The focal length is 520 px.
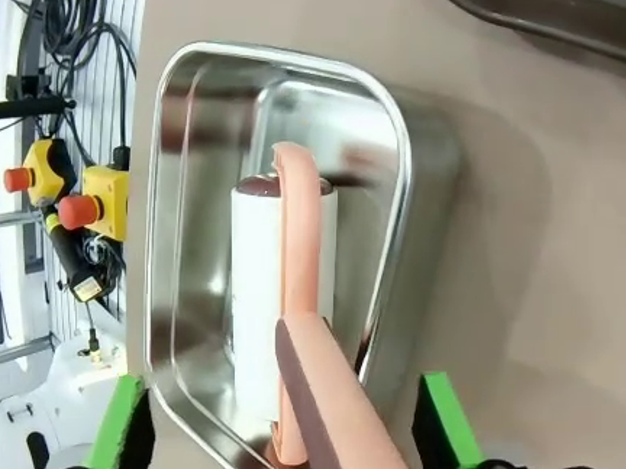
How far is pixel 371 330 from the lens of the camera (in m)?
0.159

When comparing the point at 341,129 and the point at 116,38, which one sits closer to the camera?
the point at 341,129

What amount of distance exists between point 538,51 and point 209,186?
16.0cm

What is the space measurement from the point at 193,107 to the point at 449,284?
0.436 feet

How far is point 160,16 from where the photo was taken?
11.83 inches

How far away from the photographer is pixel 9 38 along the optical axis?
77.9cm

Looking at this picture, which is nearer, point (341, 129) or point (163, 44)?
point (341, 129)

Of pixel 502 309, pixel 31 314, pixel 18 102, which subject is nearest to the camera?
pixel 502 309

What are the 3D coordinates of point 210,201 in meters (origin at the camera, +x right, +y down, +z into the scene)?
(-0.050, -0.016, 0.256)

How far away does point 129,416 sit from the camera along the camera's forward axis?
115mm

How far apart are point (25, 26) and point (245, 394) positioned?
2.546 feet

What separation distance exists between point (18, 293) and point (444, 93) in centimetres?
95.5

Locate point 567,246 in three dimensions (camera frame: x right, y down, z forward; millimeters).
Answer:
(88, 4, 168)

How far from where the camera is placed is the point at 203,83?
22.0 centimetres

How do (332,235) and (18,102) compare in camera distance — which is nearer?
(332,235)

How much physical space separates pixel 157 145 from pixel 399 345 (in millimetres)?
131

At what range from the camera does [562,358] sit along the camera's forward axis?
0.174 metres

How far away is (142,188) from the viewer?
341 mm

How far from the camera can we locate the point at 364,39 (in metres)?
0.209

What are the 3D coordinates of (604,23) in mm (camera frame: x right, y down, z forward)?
(88, -64, 132)

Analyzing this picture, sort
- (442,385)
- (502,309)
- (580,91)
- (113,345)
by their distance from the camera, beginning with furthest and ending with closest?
(113,345) > (502,309) > (580,91) > (442,385)

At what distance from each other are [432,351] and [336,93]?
117 mm

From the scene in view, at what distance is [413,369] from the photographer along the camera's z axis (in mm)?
218
